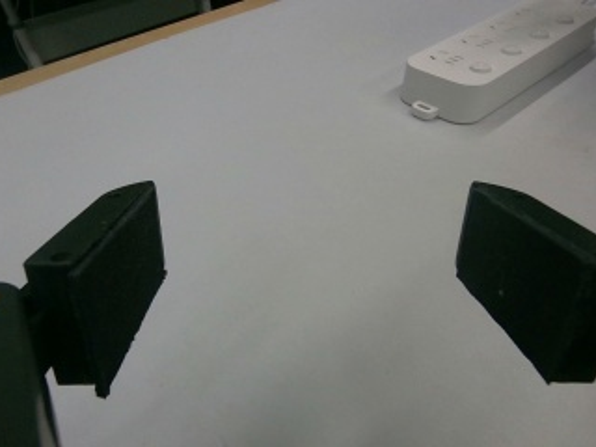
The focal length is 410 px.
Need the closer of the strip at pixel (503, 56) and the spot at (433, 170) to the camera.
The spot at (433, 170).
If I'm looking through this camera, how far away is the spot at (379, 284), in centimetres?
20.4 centimetres.
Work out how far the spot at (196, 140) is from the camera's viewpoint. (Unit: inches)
12.2 inches.
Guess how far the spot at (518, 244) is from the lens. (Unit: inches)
3.4 inches.
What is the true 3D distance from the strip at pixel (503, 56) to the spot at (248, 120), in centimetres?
20.2 centimetres.
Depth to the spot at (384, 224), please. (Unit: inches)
9.2 inches.
